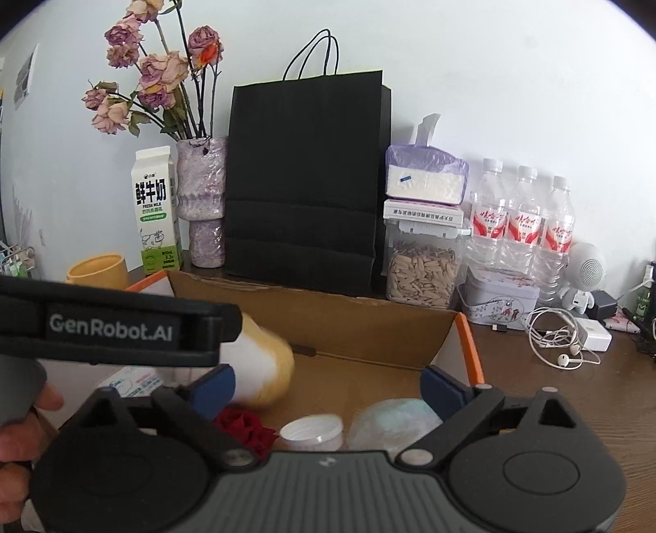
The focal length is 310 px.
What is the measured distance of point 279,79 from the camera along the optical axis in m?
0.46

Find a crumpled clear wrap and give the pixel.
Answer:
(394, 418)

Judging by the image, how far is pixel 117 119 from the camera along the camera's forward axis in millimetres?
366

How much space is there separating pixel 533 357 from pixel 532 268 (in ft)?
0.57

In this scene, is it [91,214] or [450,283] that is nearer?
[450,283]

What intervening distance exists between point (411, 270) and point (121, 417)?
391mm

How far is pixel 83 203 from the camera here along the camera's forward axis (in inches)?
30.48

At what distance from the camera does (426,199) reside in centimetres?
35.5

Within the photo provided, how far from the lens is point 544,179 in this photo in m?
0.38

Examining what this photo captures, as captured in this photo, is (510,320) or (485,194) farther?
(485,194)

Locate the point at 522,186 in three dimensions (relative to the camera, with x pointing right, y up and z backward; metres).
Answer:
(0.307, 0.174, -0.389)

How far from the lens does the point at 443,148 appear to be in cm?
43.0

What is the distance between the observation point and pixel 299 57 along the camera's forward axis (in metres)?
0.43

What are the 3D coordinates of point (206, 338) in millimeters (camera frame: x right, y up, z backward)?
(-43, -14, -100)

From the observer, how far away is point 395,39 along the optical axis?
1.221ft

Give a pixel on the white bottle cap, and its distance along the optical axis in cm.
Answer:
(314, 431), 20.1 cm

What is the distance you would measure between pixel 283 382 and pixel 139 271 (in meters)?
0.46

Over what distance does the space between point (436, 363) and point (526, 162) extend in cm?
38.0

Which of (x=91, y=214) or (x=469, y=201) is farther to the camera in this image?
(x=91, y=214)
